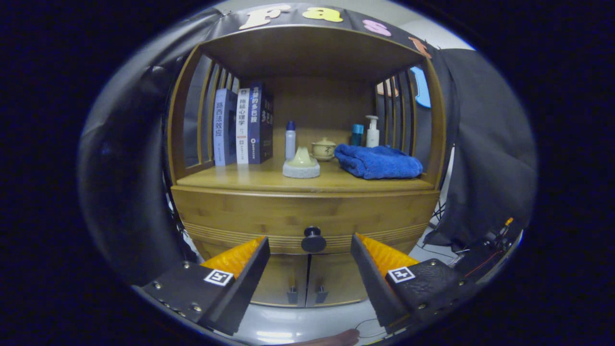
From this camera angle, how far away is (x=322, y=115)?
539mm

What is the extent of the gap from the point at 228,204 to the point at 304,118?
0.447 meters

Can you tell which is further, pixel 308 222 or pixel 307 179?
pixel 307 179

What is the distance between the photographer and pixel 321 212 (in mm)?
234

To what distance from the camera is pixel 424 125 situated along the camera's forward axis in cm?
61.3

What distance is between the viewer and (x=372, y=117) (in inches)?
18.38

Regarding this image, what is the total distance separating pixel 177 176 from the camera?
22.7 cm

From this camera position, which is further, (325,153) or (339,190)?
(325,153)

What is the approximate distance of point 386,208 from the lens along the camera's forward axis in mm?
242

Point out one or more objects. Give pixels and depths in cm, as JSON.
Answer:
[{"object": "closed drawer", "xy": [307, 214], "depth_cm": 23.4}, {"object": "folded blue towel", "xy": [376, 161], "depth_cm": 28.0}, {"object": "lidded cup", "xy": [323, 148], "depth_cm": 45.9}, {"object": "small bottle", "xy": [290, 139], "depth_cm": 45.7}]

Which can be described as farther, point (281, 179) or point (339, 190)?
point (281, 179)

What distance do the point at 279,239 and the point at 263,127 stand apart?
0.343m

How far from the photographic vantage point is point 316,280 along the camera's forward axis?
0.294m

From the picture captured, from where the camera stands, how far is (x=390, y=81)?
38.5cm

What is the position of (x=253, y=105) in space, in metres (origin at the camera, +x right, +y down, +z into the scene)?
(-0.153, -0.226, 0.361)

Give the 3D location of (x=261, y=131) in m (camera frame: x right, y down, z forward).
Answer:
(-0.135, -0.149, 0.398)

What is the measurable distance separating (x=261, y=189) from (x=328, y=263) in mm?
213

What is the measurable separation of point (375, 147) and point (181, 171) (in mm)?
500
